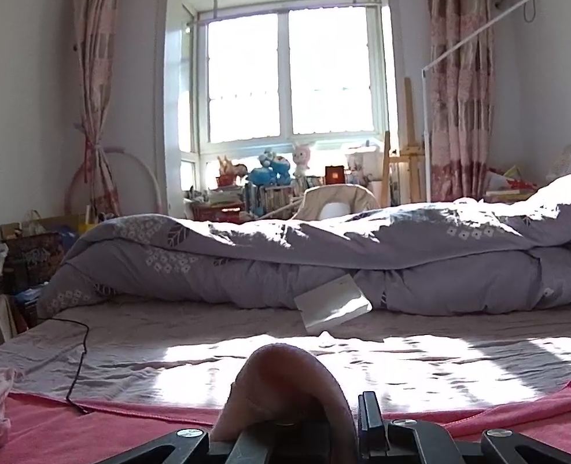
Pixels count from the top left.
Q: What distance is the spot at pixel (54, 178) from the camera at?
A: ~2.59 meters.
Q: Checking: how far is the spot at pixel (112, 210) from my camera right now?
A: ~2.59 meters.
Q: Depth-wise, which is further back, the spot at pixel (550, 77) or the spot at pixel (201, 81)?
A: The spot at pixel (201, 81).
Q: Can you tell how far the spot at pixel (475, 391) is from the camera?
A: ~0.53 meters.
Q: How far is the spot at pixel (7, 80) from me, looking through this camera?
A: ~2.08 meters.
Q: In this picture, how far from the camera is the spot at pixel (34, 260)?
A: ~1.94 meters.
